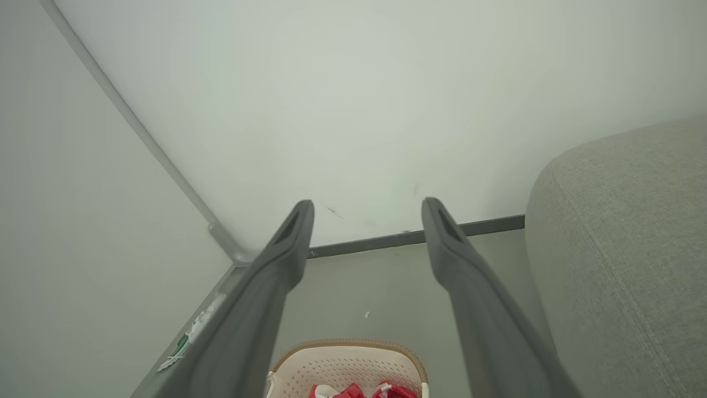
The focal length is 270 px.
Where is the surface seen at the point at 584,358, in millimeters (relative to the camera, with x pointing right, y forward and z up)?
(220, 249, -153)

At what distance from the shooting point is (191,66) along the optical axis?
0.636m

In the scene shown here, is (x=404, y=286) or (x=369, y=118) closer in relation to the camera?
(x=369, y=118)

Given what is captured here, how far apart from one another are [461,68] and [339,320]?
0.639m

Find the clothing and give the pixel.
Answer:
[353,391]

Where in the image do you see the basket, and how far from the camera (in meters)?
(348,365), 0.507 meters

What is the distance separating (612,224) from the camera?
254 millimetres

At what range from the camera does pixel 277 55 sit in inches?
22.82

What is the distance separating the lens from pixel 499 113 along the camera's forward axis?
0.552 m

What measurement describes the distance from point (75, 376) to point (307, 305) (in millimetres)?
533

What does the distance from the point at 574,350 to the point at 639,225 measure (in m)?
0.141

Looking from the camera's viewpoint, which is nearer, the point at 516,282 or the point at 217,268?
the point at 516,282

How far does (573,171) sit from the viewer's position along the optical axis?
1.104 feet

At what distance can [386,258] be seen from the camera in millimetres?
810

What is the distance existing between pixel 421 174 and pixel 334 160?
22.2 centimetres

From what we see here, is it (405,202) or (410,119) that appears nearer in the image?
(410,119)

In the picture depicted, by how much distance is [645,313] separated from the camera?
194 millimetres

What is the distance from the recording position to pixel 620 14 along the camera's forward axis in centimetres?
41.2

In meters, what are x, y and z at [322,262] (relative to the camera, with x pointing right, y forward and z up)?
(-0.099, 0.910, -0.219)
